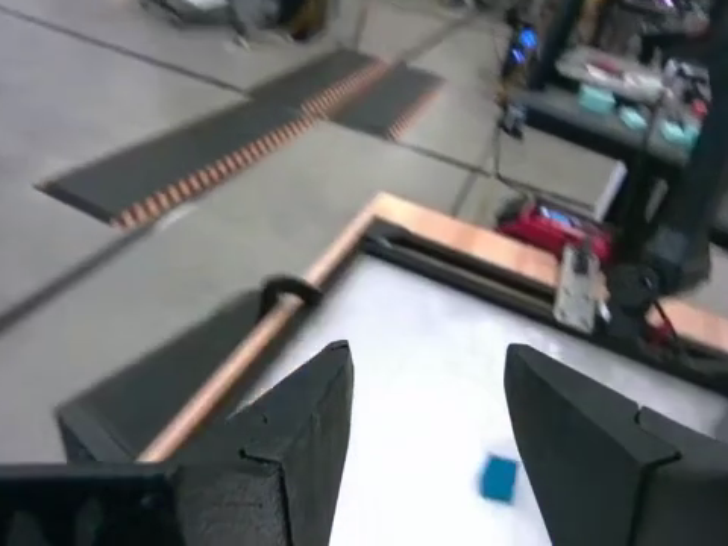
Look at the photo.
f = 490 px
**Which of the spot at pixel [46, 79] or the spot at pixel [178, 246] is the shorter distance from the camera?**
the spot at pixel [178, 246]

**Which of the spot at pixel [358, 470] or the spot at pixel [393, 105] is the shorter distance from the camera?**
the spot at pixel [358, 470]

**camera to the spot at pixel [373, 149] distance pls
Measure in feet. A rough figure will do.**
approximately 9 ft

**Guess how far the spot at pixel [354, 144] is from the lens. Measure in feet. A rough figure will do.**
approximately 9 ft

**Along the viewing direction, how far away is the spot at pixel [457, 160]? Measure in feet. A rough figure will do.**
approximately 9 ft

